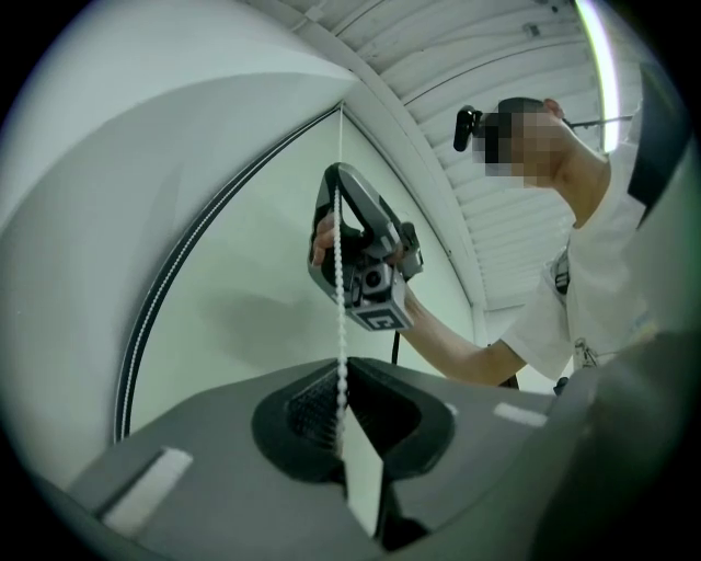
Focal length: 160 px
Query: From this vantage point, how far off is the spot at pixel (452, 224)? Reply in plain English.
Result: In camera coordinates, the spot at pixel (452, 224) has a depth of 1363 mm.
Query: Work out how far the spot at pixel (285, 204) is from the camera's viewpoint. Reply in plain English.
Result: The spot at pixel (285, 204) is at a depth of 345 mm.
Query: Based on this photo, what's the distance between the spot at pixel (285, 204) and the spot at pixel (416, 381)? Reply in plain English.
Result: The Euclidean distance from the spot at pixel (285, 204) to the spot at pixel (416, 381) measures 393 mm.
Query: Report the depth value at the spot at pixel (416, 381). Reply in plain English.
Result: Seen from the camera, the spot at pixel (416, 381) lies at a depth of 67 mm.
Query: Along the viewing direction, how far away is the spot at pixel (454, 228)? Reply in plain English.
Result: The camera is separated from the spot at pixel (454, 228) by 1400 mm.
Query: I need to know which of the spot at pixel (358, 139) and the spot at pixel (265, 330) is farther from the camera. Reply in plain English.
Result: Between the spot at pixel (358, 139) and the spot at pixel (265, 330), the one lying at greater depth is the spot at pixel (358, 139).
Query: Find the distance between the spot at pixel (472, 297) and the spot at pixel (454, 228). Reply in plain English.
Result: The spot at pixel (472, 297) and the spot at pixel (454, 228) are 1641 mm apart.
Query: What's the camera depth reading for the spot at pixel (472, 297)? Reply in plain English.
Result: The camera is separated from the spot at pixel (472, 297) by 2361 mm.
